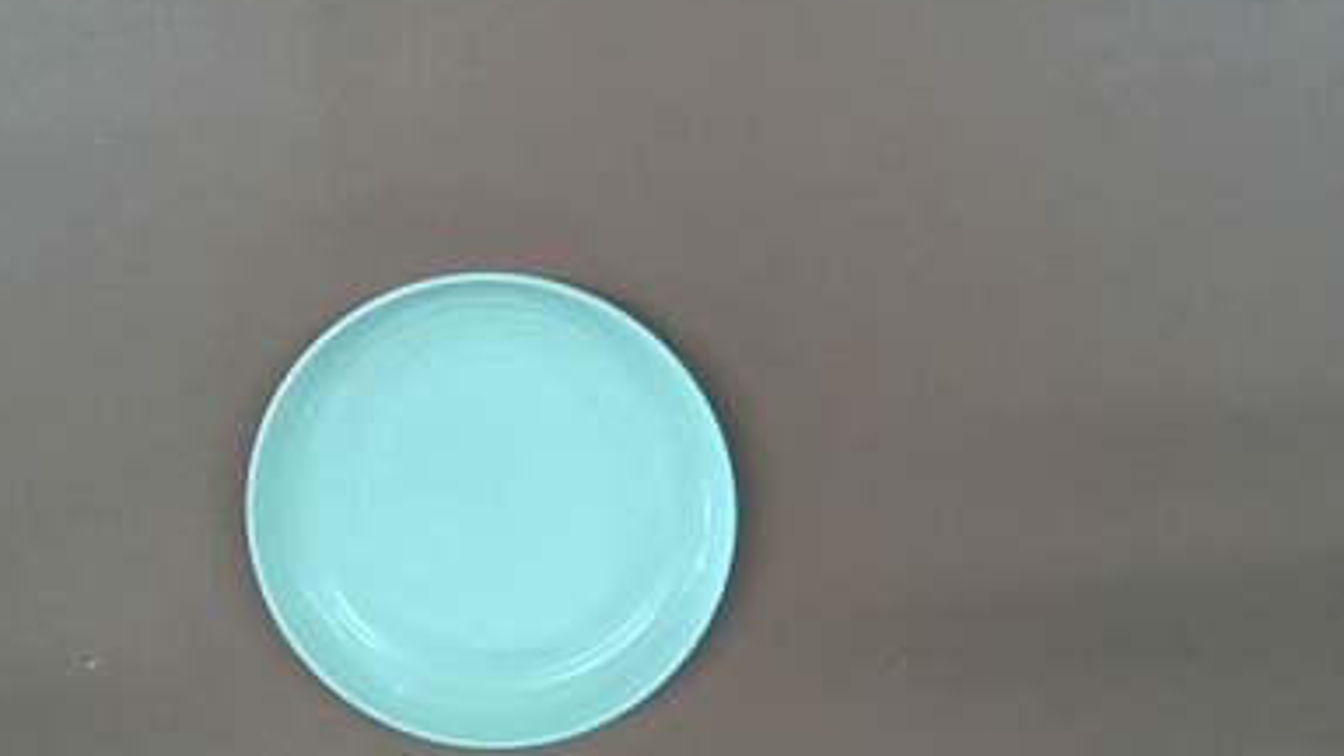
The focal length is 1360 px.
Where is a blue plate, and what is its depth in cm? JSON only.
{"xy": [495, 502], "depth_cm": 56.6}
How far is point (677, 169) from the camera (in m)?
0.546
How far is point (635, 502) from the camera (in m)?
0.563
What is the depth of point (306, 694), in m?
0.589
